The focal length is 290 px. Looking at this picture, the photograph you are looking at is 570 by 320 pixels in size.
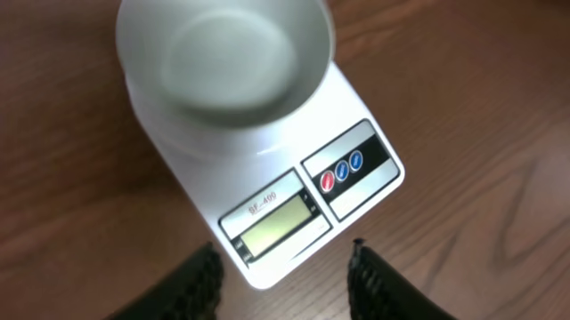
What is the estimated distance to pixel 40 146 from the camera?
0.212 m

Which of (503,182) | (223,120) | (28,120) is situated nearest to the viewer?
(223,120)

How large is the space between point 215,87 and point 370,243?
0.563 feet

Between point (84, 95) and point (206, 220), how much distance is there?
140 millimetres

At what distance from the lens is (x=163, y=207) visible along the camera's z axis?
0.218 metres

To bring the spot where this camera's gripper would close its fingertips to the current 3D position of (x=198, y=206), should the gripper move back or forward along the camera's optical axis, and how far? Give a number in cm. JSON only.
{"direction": "forward", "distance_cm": 10.6}

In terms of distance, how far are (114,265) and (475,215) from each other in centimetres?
29.8

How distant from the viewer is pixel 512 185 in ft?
0.884

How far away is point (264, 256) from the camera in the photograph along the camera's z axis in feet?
0.679

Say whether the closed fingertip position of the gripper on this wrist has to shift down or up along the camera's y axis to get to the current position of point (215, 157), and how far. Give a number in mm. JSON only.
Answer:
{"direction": "up", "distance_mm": 35}

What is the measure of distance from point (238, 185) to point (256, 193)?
1.4 centimetres

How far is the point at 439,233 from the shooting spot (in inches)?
9.80

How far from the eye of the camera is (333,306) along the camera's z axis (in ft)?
0.734

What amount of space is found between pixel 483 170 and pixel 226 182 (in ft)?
0.768

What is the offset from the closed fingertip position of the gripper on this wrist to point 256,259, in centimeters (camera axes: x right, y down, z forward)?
(-2.0, 3.7, 11.0)

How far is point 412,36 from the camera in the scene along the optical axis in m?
0.283

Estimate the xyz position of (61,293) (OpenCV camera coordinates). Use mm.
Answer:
(-156, 92, 197)

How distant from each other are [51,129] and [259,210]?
0.555 feet

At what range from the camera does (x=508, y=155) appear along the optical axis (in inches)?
10.84

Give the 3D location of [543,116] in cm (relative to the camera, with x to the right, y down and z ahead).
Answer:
(26.1, -4.4, 29.0)

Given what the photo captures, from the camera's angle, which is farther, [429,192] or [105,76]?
[429,192]

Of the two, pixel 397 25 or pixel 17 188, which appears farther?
pixel 397 25

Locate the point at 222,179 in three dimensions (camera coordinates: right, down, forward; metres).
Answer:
(-0.046, 0.014, 0.207)

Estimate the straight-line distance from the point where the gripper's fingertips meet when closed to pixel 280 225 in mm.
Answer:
117

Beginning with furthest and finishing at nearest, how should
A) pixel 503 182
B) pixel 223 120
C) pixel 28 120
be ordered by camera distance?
pixel 503 182, pixel 28 120, pixel 223 120

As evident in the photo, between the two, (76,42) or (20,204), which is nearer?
(20,204)

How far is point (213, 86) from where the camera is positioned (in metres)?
0.198
